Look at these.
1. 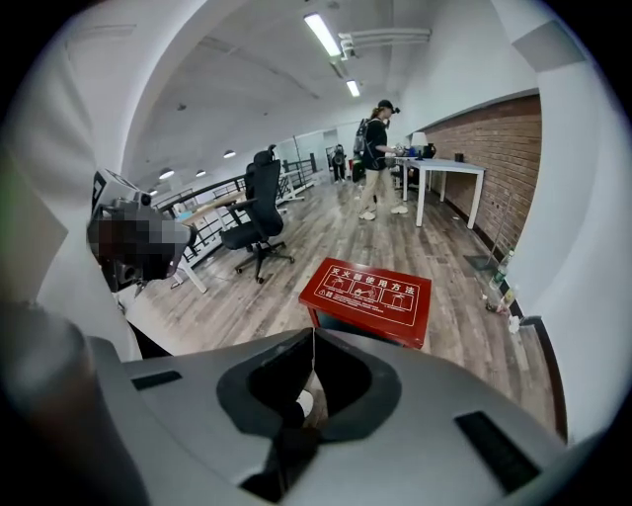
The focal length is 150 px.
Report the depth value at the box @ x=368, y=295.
0.40 m
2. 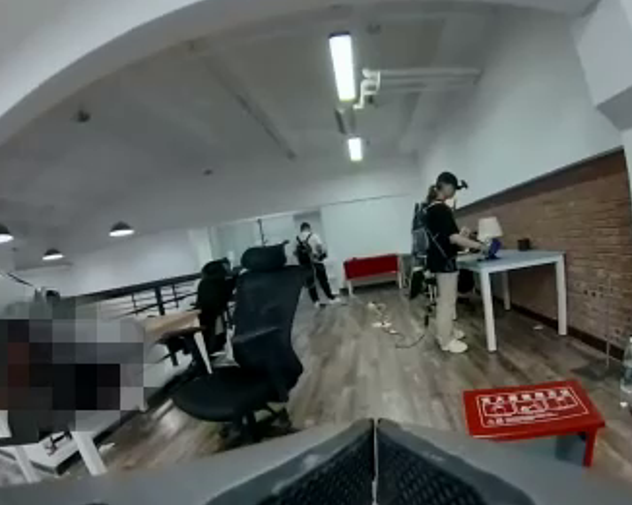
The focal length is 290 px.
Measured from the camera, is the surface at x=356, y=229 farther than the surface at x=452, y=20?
yes
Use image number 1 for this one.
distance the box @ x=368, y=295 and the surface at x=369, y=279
0.06 m
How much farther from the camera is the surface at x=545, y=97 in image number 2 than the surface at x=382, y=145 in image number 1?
0.28 m
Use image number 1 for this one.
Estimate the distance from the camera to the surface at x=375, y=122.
1.33 m
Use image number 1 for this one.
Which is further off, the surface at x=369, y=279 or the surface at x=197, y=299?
the surface at x=197, y=299
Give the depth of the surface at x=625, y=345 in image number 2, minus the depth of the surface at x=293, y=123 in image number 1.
-3.42 m
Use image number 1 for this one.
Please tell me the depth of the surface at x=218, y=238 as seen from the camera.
2.44 m
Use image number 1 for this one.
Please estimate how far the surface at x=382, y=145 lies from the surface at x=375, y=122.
0.30 m
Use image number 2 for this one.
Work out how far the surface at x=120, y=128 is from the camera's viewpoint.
4.16 m
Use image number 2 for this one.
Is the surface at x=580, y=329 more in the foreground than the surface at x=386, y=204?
yes
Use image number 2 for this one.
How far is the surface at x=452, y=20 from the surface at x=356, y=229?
4.35 m
